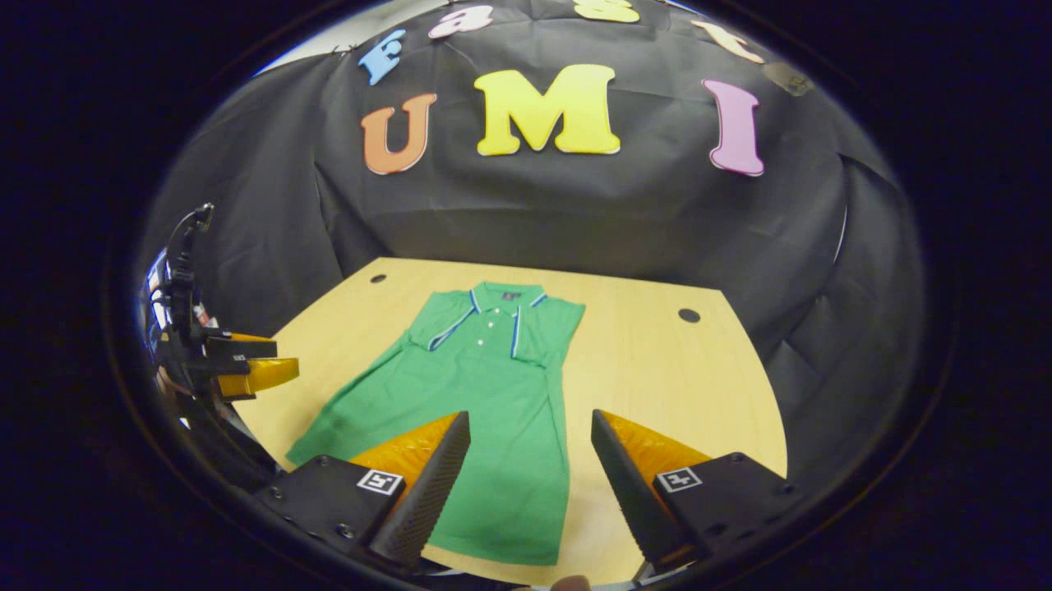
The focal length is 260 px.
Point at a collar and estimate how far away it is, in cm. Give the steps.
Location: (491, 294)
Edges: (470, 296), (544, 298)
Span in pixels = sqrt((544 - 470)**2 + (298 - 296)**2) = 74 px
Real span ~ 17.0 cm
Depth = focal length * real span / span in pixels = 260 * 17.0 / 74 = 59.7 cm
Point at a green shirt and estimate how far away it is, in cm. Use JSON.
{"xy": [472, 362], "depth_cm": 41.8}
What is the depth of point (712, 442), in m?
0.240
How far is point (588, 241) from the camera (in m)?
0.643
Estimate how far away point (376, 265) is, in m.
0.839
